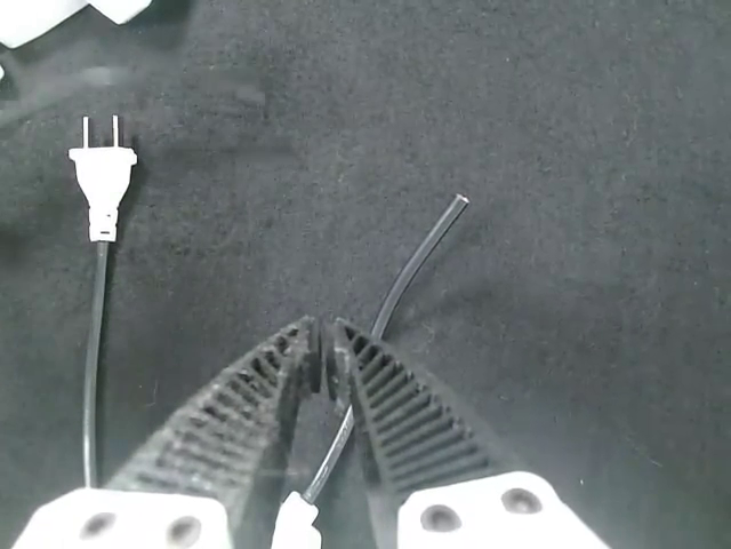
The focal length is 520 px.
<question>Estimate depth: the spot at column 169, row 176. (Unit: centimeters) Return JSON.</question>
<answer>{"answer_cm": 22.2}</answer>
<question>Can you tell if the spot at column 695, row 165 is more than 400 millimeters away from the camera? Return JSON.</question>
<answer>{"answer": false}</answer>
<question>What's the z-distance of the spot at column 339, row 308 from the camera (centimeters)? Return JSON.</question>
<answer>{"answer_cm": 20.9}</answer>
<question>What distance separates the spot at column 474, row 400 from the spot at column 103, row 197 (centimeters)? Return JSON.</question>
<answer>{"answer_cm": 17.0}</answer>
